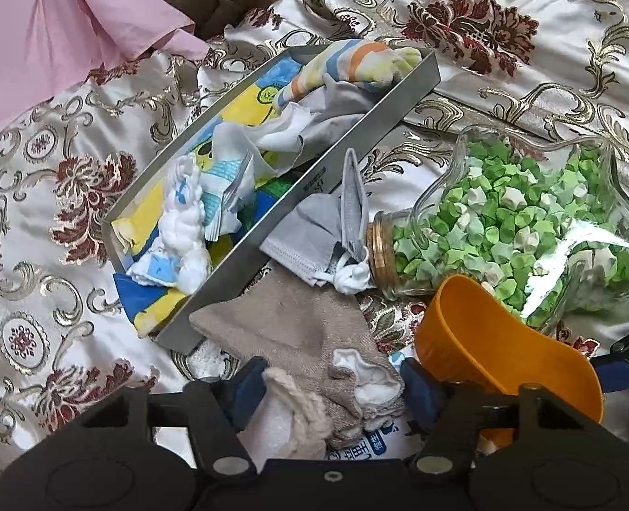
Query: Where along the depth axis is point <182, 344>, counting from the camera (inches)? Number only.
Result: 9.6
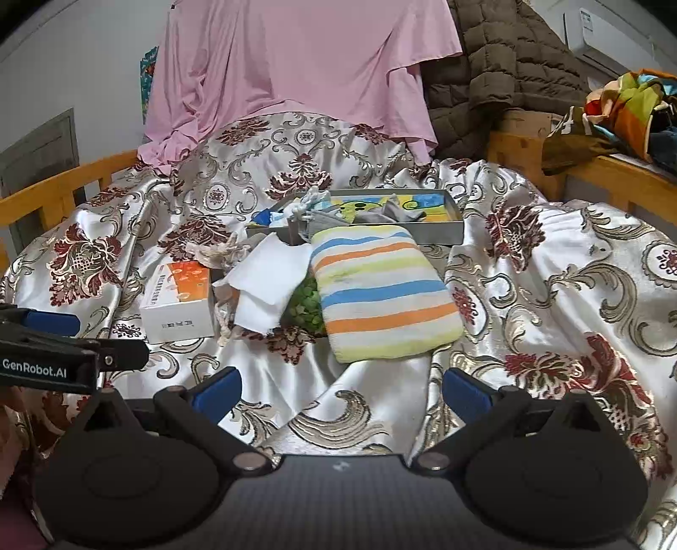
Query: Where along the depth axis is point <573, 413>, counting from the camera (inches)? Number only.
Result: 2.7
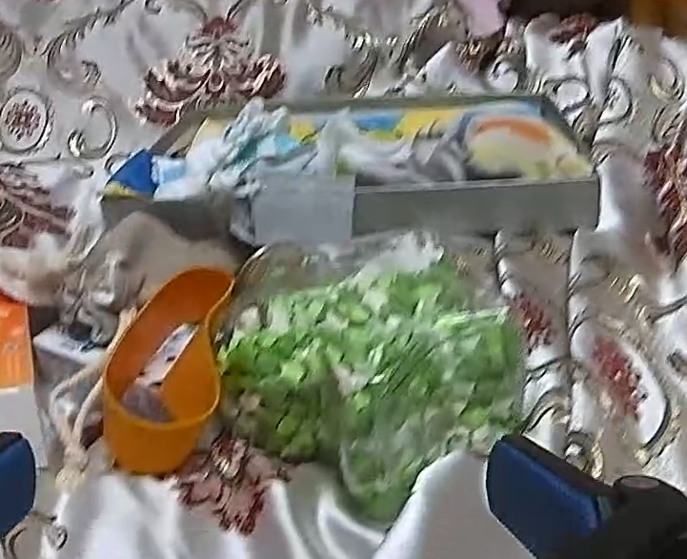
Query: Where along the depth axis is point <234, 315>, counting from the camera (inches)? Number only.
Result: 13.4
